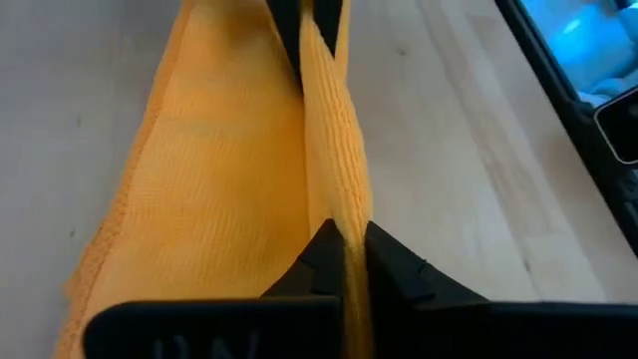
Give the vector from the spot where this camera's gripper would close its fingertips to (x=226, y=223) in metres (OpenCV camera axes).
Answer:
(-0.050, -0.002, 0.025)

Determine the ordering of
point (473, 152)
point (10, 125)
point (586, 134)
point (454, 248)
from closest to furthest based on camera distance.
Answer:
point (10, 125) → point (454, 248) → point (473, 152) → point (586, 134)

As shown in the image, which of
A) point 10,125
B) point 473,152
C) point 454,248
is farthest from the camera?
point 473,152

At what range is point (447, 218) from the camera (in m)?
0.16

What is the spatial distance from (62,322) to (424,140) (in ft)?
0.57

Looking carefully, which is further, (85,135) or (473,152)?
(473,152)

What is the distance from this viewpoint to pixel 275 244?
13.6cm

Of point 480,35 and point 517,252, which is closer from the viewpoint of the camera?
point 517,252

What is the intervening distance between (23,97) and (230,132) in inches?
3.08

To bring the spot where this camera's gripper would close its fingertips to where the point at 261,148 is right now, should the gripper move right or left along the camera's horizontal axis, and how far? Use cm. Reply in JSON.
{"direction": "left", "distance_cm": 3.9}

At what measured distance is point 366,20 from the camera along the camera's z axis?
0.21m

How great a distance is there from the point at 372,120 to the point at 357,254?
101 millimetres

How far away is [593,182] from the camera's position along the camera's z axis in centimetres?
21.4

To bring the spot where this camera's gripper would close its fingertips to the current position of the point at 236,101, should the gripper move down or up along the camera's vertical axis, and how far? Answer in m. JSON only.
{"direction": "up", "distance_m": 0.061}

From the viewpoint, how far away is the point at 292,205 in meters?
0.15

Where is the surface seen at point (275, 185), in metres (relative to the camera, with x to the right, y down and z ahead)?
(-0.021, 0.002, 0.149)

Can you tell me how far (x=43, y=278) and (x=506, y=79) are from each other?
0.913 ft

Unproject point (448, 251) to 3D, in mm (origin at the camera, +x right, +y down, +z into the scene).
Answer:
(61, 33, 156)

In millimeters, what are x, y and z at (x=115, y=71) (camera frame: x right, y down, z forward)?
(-92, -49, 141)

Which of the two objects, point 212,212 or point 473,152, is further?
point 473,152

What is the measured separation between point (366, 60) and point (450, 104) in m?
0.06

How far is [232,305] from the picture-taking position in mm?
35

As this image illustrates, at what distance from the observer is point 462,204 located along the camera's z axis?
0.17 m

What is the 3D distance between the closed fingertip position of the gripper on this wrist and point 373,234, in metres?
0.02

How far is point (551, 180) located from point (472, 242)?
0.280 feet

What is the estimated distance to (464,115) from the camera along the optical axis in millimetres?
200

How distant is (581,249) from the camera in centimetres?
18.5
